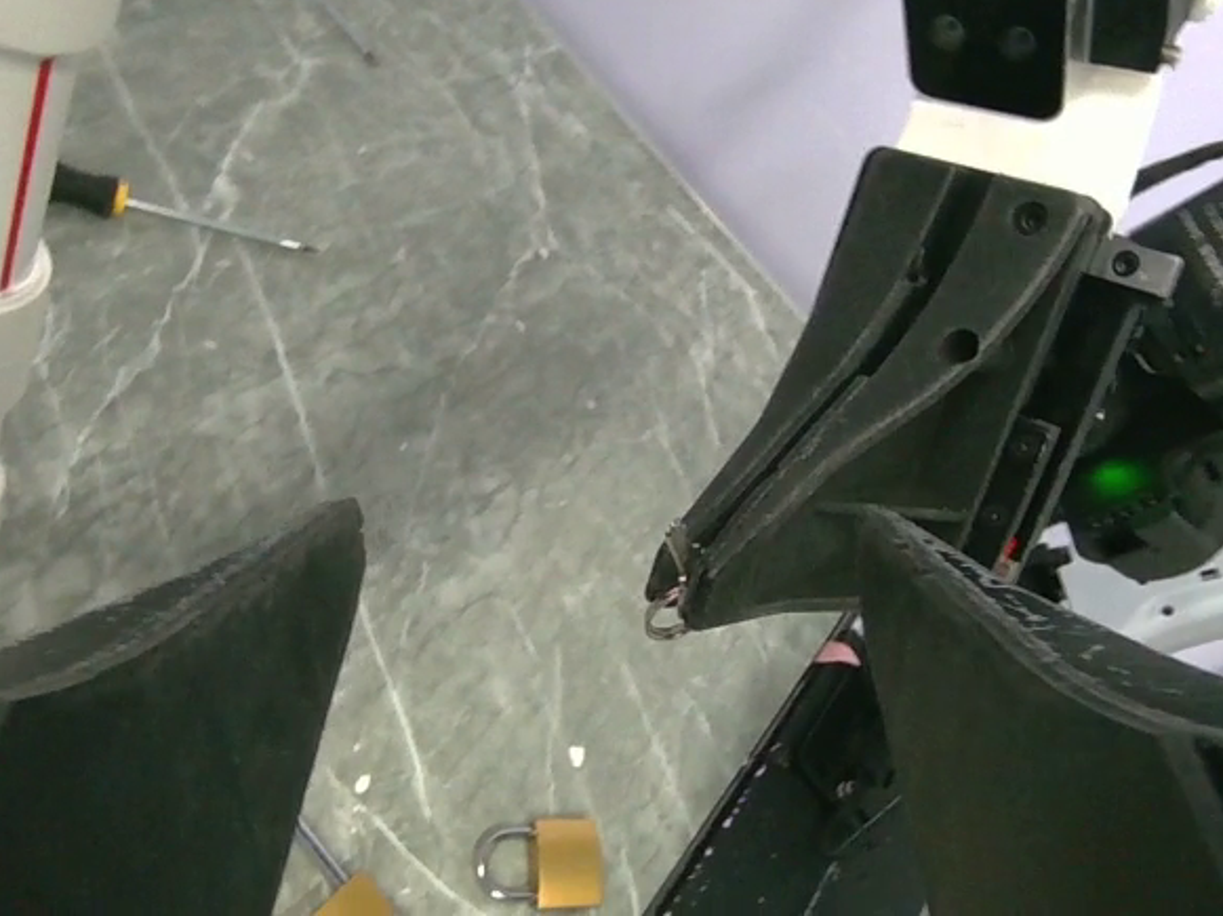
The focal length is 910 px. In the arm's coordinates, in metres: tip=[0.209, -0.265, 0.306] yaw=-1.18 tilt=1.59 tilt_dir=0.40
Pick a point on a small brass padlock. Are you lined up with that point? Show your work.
Small brass padlock: pixel (563, 841)
Spot straight below the gripper: (211, 884)
Offset right in the image ≈ 0.139 m
Offset up in the image ≈ 0.033 m
Image right, in the arm's axes = (cos(yaw), sin(yaw)) = (cos(-1.18), sin(-1.18)) = (0.381, -0.925)
Image up, in the arm's axes = (-sin(yaw), cos(yaw)) = (0.925, 0.381)
Move = offset right × image right + offset up × image up = 0.139 × (0.381, -0.925) + 0.033 × (0.925, 0.381) = (0.083, -0.116) m
Target = tip + move = (0.209, -0.265) + (0.083, -0.116) = (0.292, -0.381) m
Distance to move = √(0.083² + (-0.116)²) = 0.143 m
Lined up (within 0.02 m)? 0.143 ≥ 0.02, so no
